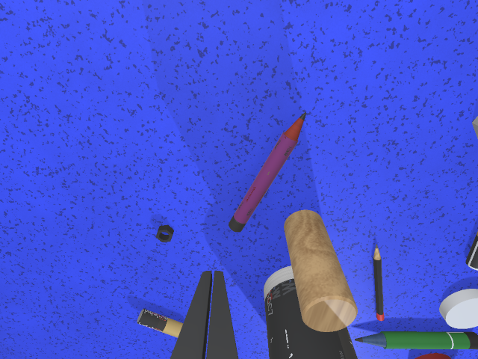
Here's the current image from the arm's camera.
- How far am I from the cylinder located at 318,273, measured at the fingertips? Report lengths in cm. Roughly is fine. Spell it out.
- Nine centimetres.
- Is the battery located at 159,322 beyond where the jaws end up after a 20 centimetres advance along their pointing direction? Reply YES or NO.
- NO.
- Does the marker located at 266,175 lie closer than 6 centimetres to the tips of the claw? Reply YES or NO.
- NO.
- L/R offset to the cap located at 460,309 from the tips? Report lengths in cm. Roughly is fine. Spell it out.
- Right by twenty-three centimetres.
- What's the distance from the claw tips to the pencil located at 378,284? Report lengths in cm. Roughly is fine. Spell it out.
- Twenty-two centimetres.
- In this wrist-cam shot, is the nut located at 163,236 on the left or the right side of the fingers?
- Left.
